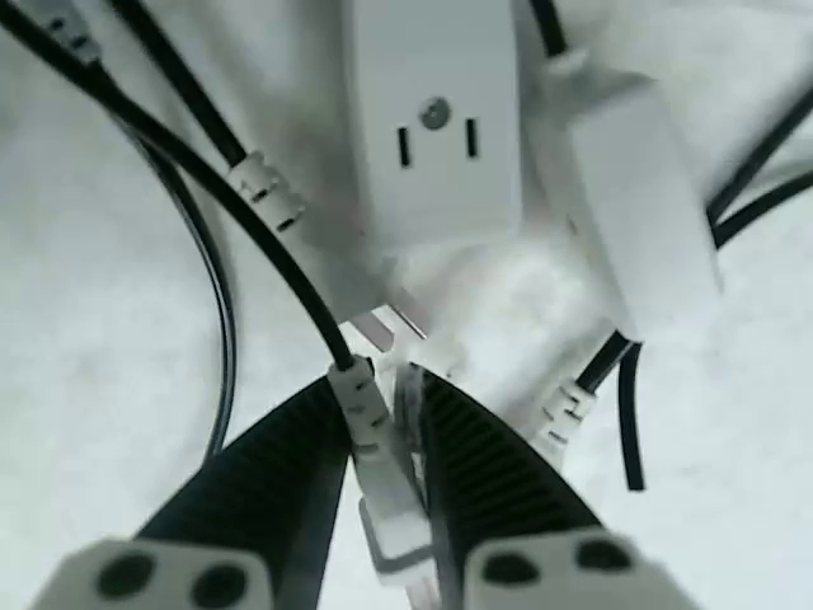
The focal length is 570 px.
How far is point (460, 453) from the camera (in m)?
0.10
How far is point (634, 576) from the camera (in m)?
0.07
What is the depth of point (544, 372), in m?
0.15
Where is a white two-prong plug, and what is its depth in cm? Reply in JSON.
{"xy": [381, 477], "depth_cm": 11.8}
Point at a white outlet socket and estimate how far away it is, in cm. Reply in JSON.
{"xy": [438, 127], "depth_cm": 10.2}
